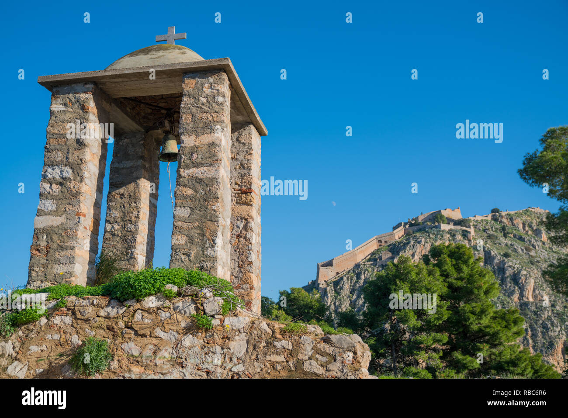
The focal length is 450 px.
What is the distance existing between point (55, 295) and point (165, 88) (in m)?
4.02

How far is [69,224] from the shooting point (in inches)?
280

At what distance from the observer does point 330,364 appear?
5.17 m

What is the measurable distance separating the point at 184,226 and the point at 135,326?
1.69 metres

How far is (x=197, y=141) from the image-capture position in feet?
23.4

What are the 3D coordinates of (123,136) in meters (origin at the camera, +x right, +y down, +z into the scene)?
(-3.28, -1.48, 9.27)

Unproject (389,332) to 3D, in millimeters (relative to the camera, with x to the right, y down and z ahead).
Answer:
(6102, 7096, 26094)

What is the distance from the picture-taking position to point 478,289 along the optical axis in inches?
1000

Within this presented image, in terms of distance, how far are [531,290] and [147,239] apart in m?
64.8

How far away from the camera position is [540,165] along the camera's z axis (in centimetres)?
1778

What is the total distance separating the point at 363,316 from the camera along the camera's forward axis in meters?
28.0

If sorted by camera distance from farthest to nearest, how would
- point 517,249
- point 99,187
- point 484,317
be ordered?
point 517,249
point 484,317
point 99,187

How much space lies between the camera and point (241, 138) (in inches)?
341

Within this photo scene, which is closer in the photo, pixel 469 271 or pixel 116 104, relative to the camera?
pixel 116 104

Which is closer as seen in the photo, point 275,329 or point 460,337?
point 275,329

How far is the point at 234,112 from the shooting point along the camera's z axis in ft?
27.8

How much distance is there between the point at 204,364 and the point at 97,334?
1.47m

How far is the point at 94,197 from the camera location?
24.7 ft

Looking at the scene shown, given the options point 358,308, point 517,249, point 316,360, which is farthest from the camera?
point 517,249

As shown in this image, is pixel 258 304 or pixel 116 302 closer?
pixel 116 302

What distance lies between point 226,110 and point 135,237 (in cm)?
319

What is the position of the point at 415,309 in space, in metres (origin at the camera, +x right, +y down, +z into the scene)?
(7.56, 5.81, 26.08)
